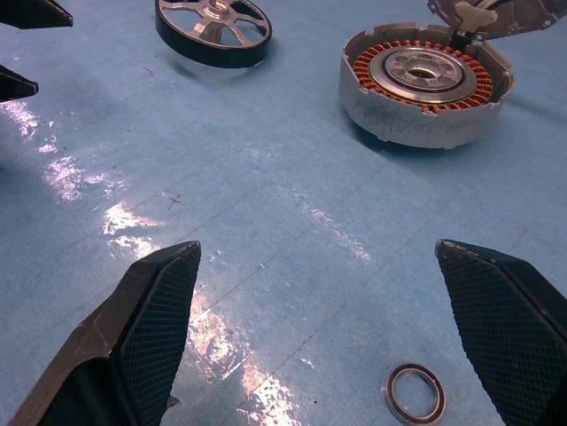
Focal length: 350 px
How far off is the spot at pixel [36, 332] from whoever took this picture, in metres? around 0.146 m
How far is the spot at pixel [446, 82] from me, looking through this camera, in metres? around 0.220 m
Looking at this photo, what's the depth of the spot at pixel [272, 90], in metres? around 0.269 m
What's the range from the camera to the spot at pixel [486, 161], in metres? around 0.230 m
Which is closer to where the photo was taken from, the spot at pixel [396, 338] or the spot at pixel [400, 105]? the spot at pixel [396, 338]
Can you tell if the spot at pixel [381, 340] is more than 0.2 m away from the camera? (yes/no) no
